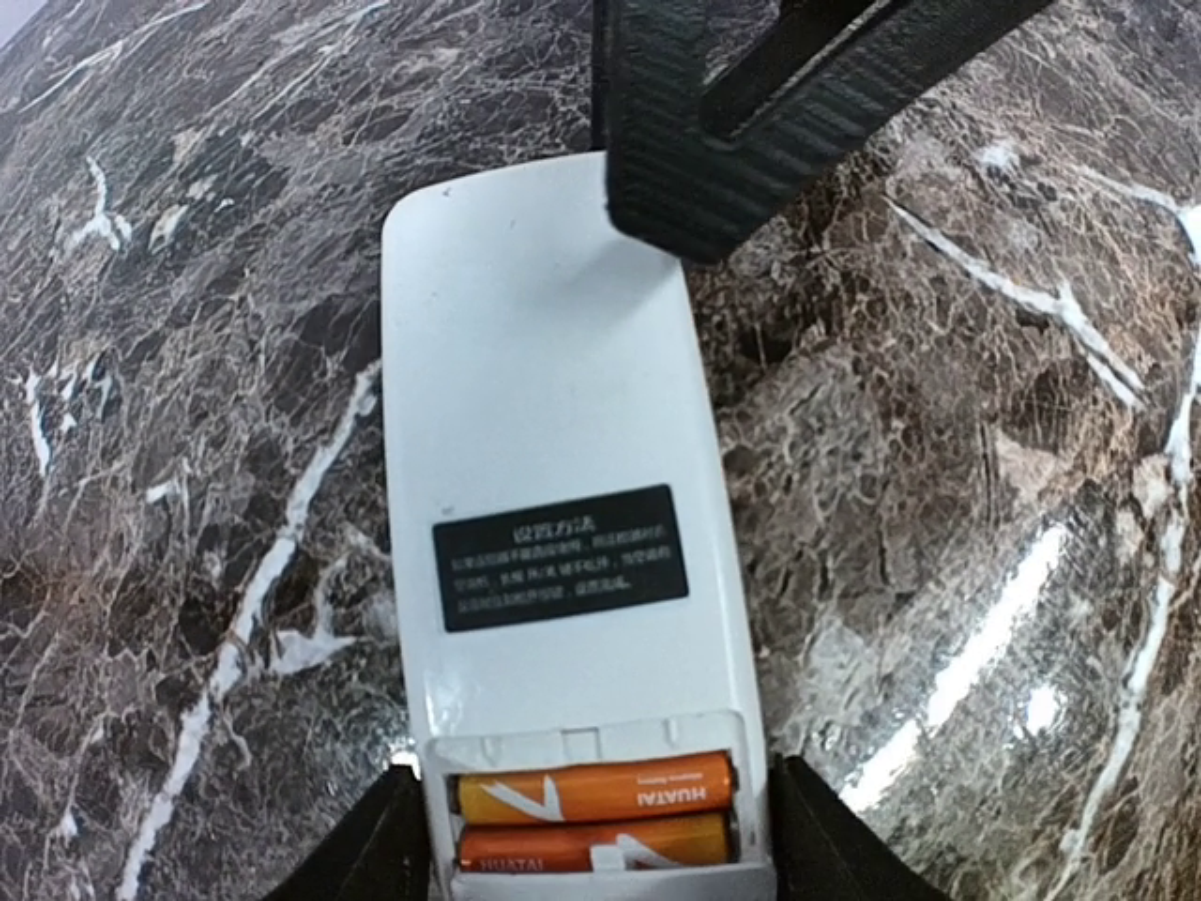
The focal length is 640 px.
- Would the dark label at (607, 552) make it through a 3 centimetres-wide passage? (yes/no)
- Yes.
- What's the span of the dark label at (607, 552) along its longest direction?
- Around 3.6 centimetres long.
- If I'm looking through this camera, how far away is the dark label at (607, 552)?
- Somewhere near 9.3 centimetres.
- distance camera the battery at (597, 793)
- Looks like 8.4 centimetres.
